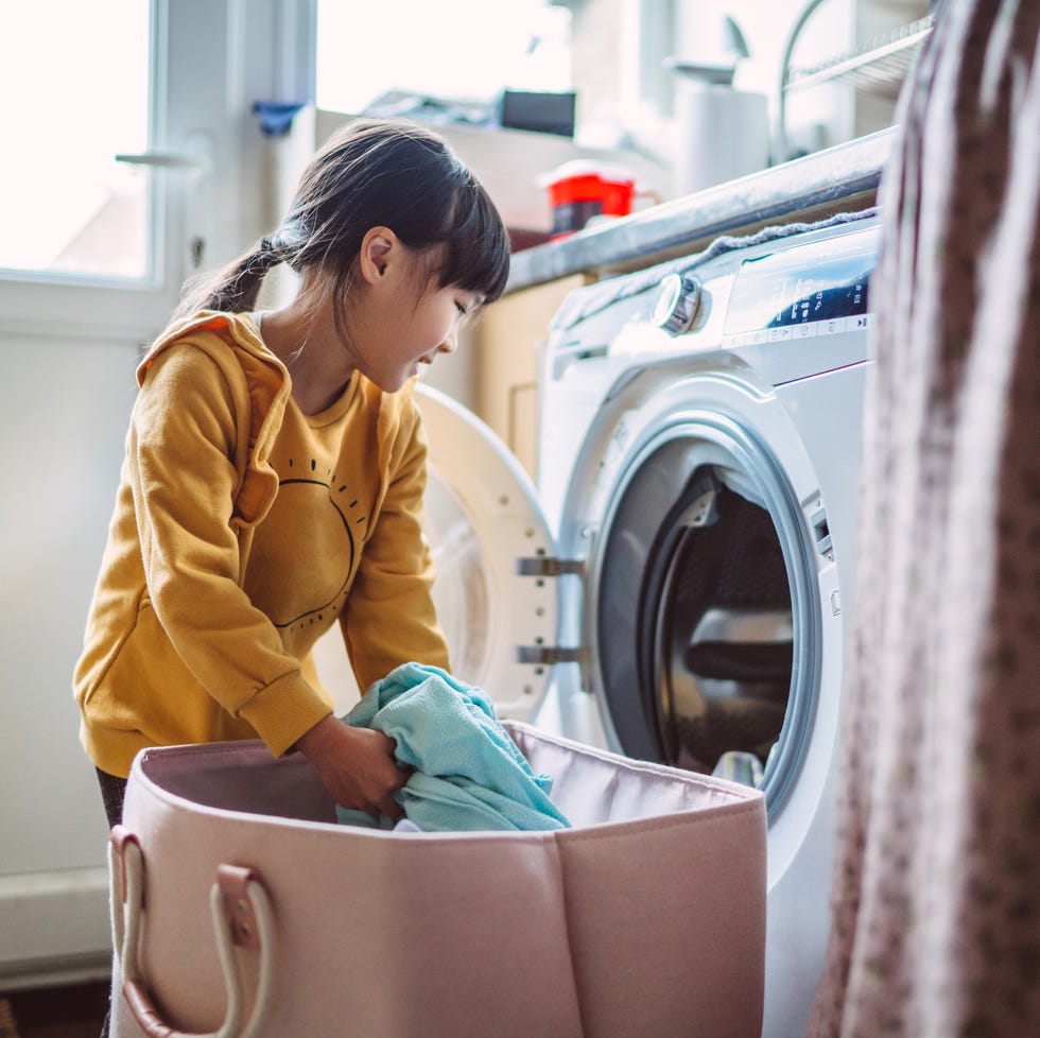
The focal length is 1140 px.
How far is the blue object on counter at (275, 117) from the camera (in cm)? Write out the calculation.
Endpoints: (251, 107), (304, 107)
True size ≈ 8.7 cm
Size in pixels = 304 - 251 = 53 px
Distance = focal length · true size / size in pixels = 1140 · 8.7 / 53 = 187.1 cm
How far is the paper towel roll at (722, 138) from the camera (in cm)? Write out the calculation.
Endpoints: (688, 81), (688, 194)
True size ≈ 17.5 cm
Size in pixels = 194 - 81 = 113 px
Distance = focal length · true size / size in pixels = 1140 · 17.5 / 113 = 176.5 cm
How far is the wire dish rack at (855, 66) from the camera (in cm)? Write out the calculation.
Endpoints: (787, 89), (929, 29)
True size ≈ 21.5 cm
Size in pixels = √((929 - 787)² + (89 - 29)²) = 154 px
Distance = focal length · true size / size in pixels = 1140 · 21.5 / 154 = 159.2 cm
